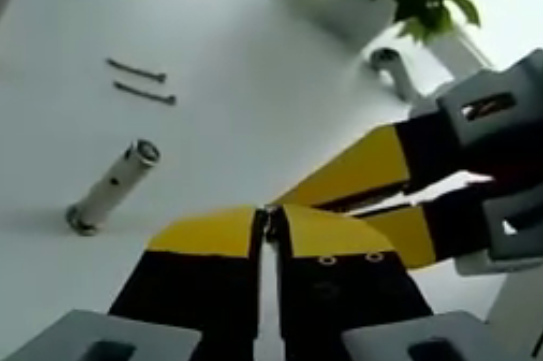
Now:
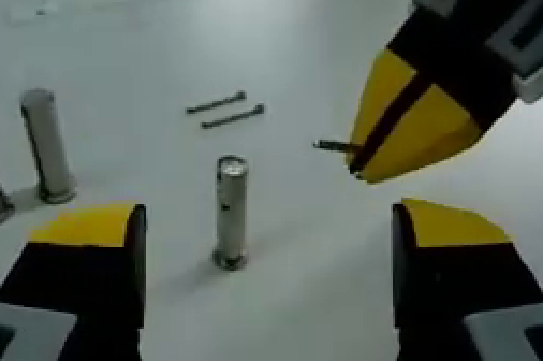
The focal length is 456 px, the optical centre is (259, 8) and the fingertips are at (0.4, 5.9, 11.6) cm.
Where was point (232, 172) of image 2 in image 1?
[146, 160]
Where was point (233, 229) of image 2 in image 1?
[105, 202]
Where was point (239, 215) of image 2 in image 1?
[119, 194]
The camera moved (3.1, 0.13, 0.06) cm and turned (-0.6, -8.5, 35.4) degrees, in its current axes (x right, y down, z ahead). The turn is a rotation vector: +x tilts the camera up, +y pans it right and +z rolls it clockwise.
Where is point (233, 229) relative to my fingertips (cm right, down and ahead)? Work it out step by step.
Match in image 1: (105, 202)
Lens distortion: significant, but it mostly cancels in the depth
Without the rotation = (105, 202) rotated by (0.6, 8.5, -35.4) degrees = (308, 225)
Shift in x = 308 - 233 = 75 px
Pixels from centre = 308 - 259 = 49 px
Depth = (focal length * move right - pixels from centre * move ahead) / shift = (456 * 3.1 - 49 * 0.06) / 75 = (1413.6 - 2.94) / 75 = 1410.66 / 75 = 18.8 cm
Right of the camera ~ -1.2 cm
Down from the camera ~ 10.0 cm
From the fingertips = (right, down, depth) - fingertips = (-1.2, 10.0, 18.8) - (0.4, 5.9, 11.6) = (-1.6, 4.1, 7.2) cm
Between the fingers? no
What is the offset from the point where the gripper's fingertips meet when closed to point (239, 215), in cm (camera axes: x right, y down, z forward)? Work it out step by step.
Match in image 1: (119, 194)
Lens distortion: significant, but it mostly cancels in the depth
Without the rotation = (119, 194) rotated by (0.6, 8.5, -35.4) degrees = (315, 212)
Shift in x = 315 - 239 = 76 px
Pixels from centre = 315 - 259 = 56 px
Depth = (focal length * move right - pixels from centre * move ahead) / shift = (456 * 3.1 - 56 * 0.06) / 76 = (1413.6 - 3.36) / 76 = 1410.24 / 76 = 18.6 cm
Right of the camera ~ -0.9 cm
Down from the camera ~ 9.1 cm
From the fingertips = (right, down, depth) - fingertips = (-0.9, 9.1, 18.6) - (0.4, 5.9, 11.6) = (-1.3, 3.2, 7.0) cm
Between the fingers? no
